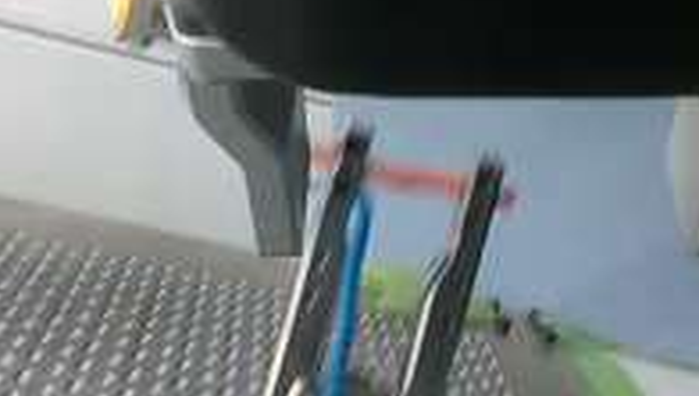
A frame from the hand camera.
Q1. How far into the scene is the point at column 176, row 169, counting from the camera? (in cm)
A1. Close to 111.6 centimetres.

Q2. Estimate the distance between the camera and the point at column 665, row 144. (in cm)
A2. It's roughly 102.5 centimetres from the lens.

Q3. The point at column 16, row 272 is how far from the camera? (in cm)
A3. 54.1 centimetres.

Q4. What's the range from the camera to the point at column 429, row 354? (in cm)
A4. It's roughly 19.5 centimetres from the lens.

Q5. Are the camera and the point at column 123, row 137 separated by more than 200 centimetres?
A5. No

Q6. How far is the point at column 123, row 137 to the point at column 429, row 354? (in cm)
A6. They're about 94.7 centimetres apart.

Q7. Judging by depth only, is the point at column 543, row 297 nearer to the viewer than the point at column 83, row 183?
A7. Yes

